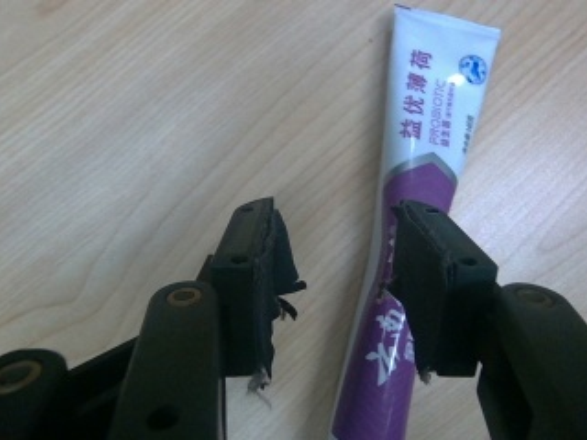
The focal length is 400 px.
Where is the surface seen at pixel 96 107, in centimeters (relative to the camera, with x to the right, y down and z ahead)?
(-8.7, -5.0, 17.6)

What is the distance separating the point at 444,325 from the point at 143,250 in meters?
0.137

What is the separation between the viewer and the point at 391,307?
0.143 metres

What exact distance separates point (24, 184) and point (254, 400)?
139 mm

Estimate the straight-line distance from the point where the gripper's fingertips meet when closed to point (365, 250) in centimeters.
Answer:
6.6

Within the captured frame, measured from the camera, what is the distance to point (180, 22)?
176 mm

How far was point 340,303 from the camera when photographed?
0.568 feet

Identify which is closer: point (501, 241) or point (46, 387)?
point (46, 387)

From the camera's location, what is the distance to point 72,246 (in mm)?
175

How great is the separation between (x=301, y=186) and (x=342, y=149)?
0.078 feet

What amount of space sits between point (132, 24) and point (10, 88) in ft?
0.202

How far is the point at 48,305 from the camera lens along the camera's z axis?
17.5 cm

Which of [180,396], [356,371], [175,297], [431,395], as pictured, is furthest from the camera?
[431,395]

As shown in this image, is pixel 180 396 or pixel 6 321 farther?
pixel 6 321

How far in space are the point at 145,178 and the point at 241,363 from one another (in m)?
0.120

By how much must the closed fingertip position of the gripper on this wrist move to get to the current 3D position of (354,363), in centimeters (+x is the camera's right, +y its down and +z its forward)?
(1.2, 5.2, 3.7)

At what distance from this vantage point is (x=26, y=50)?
0.177m

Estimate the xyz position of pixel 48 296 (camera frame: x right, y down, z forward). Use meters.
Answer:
(-0.107, 0.033, 0.175)

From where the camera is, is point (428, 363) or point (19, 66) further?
point (19, 66)

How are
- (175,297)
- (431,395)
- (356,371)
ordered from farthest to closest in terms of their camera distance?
(431,395)
(356,371)
(175,297)

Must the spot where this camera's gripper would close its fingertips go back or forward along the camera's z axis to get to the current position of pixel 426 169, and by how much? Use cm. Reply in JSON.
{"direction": "forward", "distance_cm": 3.7}

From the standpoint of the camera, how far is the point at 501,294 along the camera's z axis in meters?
0.071

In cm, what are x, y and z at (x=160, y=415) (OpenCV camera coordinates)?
(-1.7, 2.5, 5.0)

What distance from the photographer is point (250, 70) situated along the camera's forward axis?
0.574ft

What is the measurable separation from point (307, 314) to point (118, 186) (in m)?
0.100

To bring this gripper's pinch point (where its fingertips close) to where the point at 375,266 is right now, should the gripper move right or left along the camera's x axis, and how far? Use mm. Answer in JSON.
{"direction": "right", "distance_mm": 21}

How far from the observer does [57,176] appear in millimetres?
176
